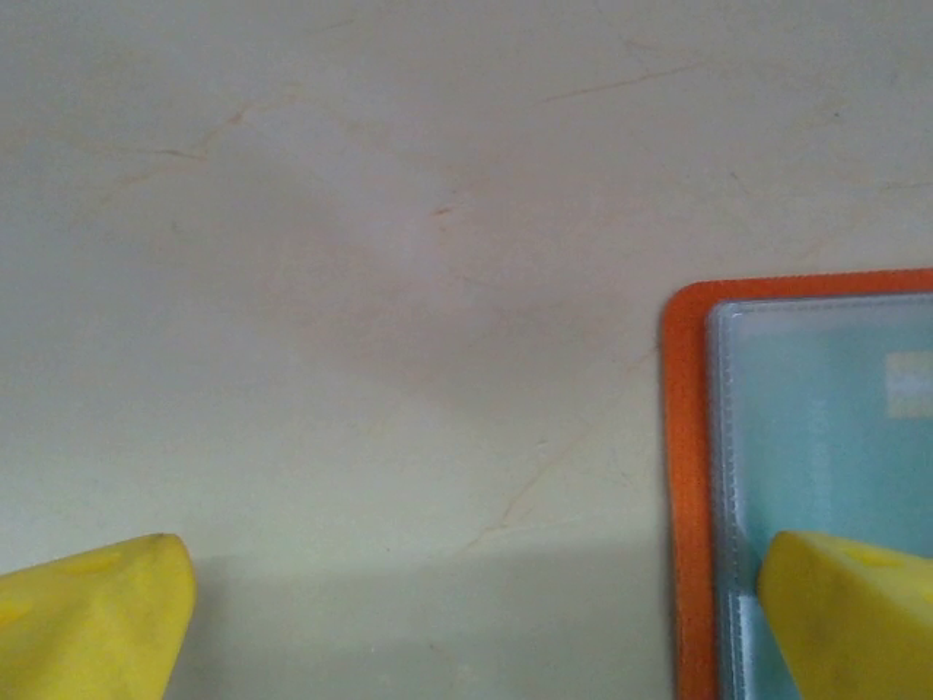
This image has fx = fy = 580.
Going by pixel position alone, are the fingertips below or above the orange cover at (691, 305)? Below
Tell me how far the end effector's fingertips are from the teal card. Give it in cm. 6.5
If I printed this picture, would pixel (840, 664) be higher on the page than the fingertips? No
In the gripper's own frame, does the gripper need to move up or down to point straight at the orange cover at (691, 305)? up
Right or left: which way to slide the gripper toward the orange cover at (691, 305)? right
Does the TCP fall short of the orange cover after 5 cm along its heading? No
